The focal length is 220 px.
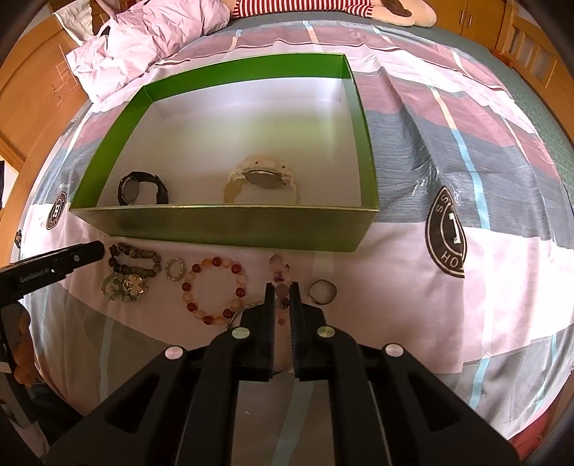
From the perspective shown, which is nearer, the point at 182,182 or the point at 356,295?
the point at 356,295

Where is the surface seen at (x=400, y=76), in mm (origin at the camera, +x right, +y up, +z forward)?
(202, 272, 269)

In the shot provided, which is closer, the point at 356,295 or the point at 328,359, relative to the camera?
the point at 328,359

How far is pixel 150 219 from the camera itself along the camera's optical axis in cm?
14.6

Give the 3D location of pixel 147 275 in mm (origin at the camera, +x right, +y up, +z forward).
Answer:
(-133, -40, 185)

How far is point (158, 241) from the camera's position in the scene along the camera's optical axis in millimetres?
197

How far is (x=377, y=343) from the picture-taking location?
14.3 centimetres

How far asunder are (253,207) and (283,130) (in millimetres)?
155

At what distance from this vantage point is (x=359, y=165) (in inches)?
6.08

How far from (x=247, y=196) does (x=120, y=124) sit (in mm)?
202

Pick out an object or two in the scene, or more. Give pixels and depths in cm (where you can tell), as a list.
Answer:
- red-orange bead bracelet (215,290)
- crumpled pink pillow (144,39)
- brown stone bracelet (135,262)
- dark ring (323,292)
- cream watch (264,181): 18.7 cm
- black watch (144,188): 22.6 cm

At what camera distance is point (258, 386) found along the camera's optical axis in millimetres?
141

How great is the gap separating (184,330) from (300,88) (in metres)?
0.293

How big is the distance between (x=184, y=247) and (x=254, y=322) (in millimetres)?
133

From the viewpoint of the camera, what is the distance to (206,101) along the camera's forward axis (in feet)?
0.833

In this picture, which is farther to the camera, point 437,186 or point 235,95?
point 235,95

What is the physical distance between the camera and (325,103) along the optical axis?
0.243 meters

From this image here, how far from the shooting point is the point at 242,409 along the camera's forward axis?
0.134 meters
